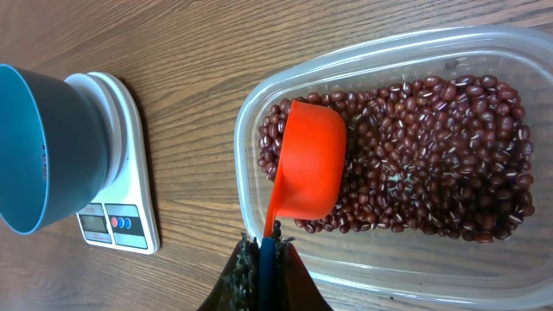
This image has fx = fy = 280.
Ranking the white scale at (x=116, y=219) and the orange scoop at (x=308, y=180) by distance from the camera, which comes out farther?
white scale
